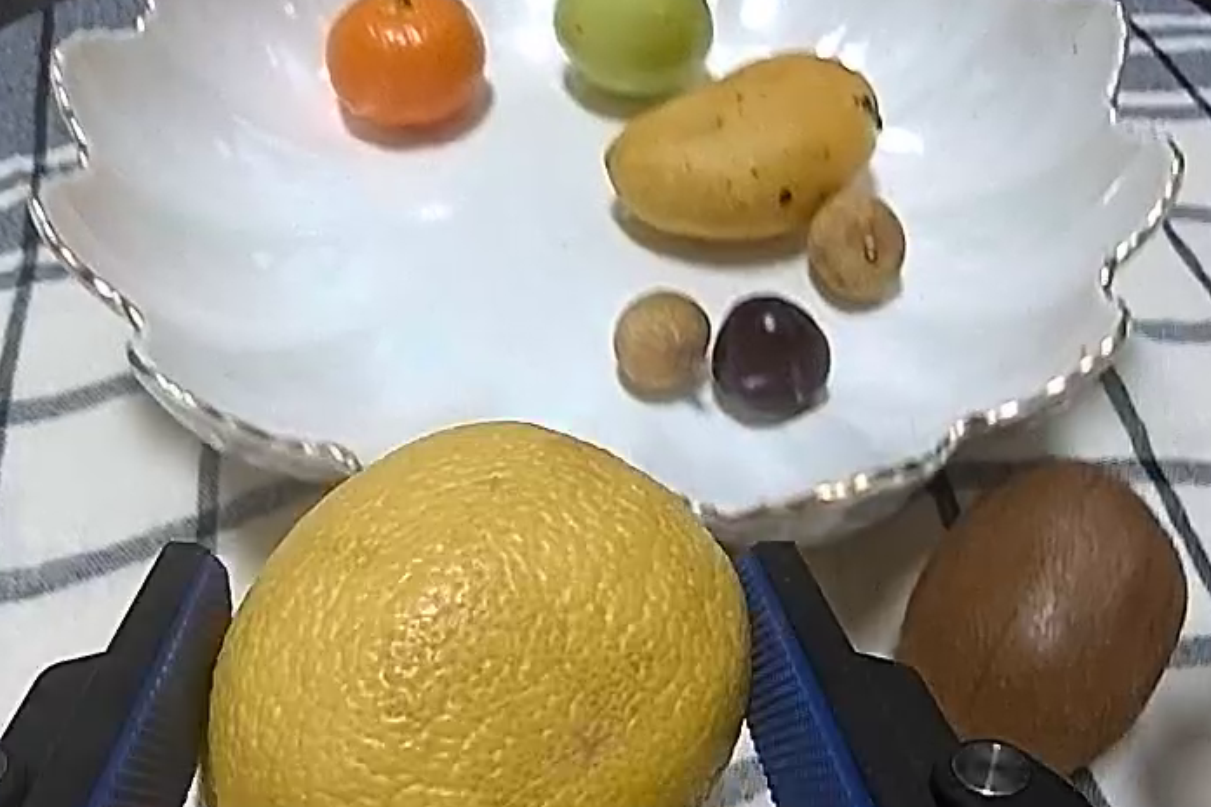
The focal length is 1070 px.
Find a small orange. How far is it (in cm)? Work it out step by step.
Pixel: (406, 53)
Edge pixels: (326, 54), (484, 54)
Apparent size = 484 - 326 = 158 px
Physical size ≈ 4.7 cm
Depth = focal length · physical size / apparent size = 1070 · 4.7 / 158 = 31.8 cm
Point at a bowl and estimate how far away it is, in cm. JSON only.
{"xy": [329, 296], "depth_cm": 28.5}
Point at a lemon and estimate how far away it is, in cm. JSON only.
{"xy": [484, 673], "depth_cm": 8.9}
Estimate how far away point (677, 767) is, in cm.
9.1
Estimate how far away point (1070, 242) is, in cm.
23.2
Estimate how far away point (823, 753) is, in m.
0.083
